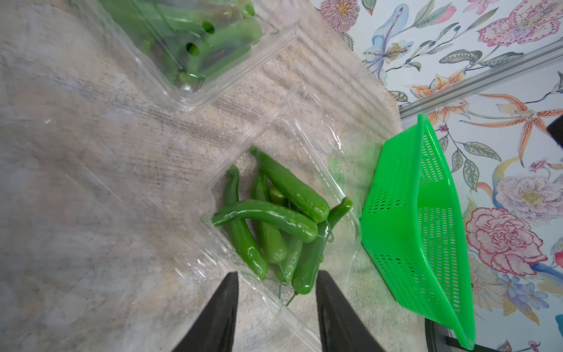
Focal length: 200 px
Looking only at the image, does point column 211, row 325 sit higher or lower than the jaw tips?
Point column 211, row 325 is lower in the image.
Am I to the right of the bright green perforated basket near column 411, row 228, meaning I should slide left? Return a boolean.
False
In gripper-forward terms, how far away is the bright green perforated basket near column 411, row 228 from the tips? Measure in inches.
5.0 in or so.
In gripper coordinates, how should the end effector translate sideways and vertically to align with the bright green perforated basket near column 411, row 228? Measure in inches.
The gripper should go 6.5 in to the right and 3.2 in down.
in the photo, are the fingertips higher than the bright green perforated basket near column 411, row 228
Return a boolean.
False.
